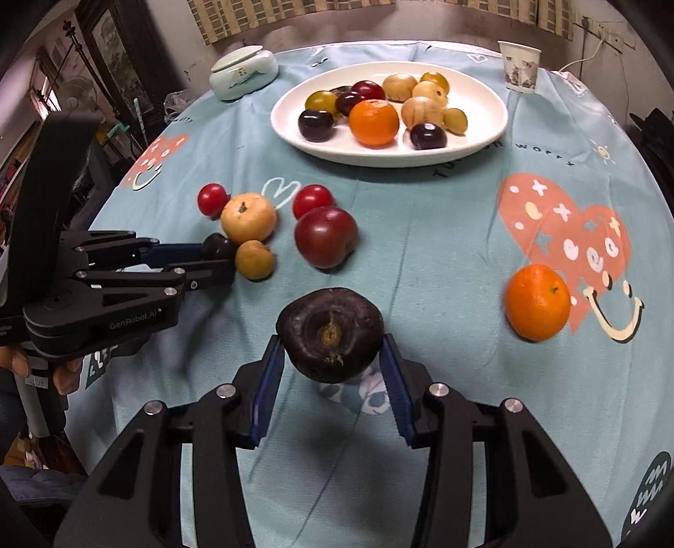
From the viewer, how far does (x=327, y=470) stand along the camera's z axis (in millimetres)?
114

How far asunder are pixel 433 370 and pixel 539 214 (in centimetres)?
14.9

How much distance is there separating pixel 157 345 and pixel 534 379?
10.60 inches

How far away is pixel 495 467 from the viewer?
0.160 feet

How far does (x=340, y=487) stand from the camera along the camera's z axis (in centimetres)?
10.7

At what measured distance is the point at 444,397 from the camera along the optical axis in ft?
0.229

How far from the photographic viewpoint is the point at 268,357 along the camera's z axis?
3.82 inches

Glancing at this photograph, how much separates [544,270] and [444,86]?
0.780ft

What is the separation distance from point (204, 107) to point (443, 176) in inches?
18.97

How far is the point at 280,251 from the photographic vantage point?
0.619ft

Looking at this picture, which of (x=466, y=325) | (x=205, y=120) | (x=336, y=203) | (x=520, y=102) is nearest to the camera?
(x=466, y=325)

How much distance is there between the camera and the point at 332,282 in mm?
168

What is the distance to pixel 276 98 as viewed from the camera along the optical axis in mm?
331

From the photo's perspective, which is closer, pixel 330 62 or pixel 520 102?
pixel 520 102

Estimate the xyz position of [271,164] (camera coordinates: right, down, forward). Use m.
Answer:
(-0.066, -0.112, 0.242)

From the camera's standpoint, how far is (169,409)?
65 millimetres

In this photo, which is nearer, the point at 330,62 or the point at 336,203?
the point at 336,203

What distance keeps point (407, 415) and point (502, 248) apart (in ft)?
0.454

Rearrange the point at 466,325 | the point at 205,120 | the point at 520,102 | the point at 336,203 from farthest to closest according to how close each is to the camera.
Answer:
the point at 205,120 > the point at 520,102 > the point at 336,203 > the point at 466,325

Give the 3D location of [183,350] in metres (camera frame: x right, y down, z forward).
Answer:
(-0.115, 0.057, 0.163)

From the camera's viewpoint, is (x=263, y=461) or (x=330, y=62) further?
(x=330, y=62)

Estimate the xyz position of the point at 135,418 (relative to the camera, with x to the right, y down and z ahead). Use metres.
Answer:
(-0.062, 0.044, 0.052)

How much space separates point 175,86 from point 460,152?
1.712 metres
